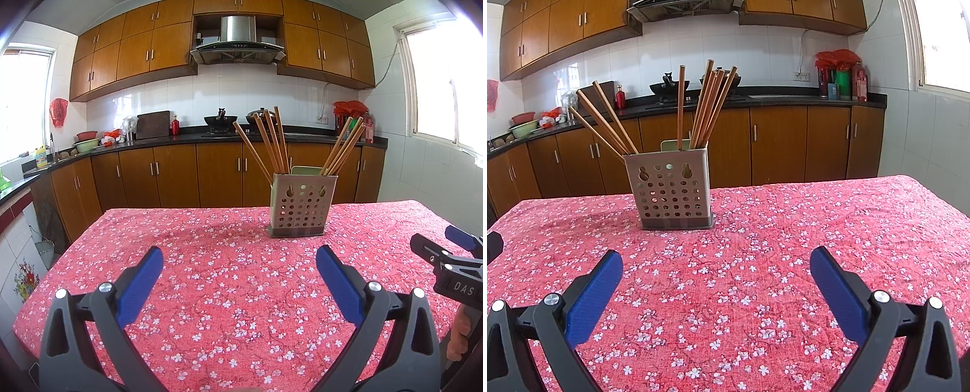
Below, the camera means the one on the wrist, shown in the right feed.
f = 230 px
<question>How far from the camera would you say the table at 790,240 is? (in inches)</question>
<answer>Maybe 13.8 in.</answer>
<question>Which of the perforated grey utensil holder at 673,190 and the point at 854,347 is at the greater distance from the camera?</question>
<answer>The perforated grey utensil holder at 673,190 sits farther back.</answer>
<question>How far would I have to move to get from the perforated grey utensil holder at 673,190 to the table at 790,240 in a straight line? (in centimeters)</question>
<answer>Somewhere around 20.6 cm.</answer>
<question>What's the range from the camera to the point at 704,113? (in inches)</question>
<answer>Depth: 11.6 in.</answer>
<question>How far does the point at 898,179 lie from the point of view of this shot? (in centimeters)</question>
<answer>Depth: 54.2 cm.</answer>
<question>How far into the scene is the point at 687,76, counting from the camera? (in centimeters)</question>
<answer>Its depth is about 181.5 cm.</answer>
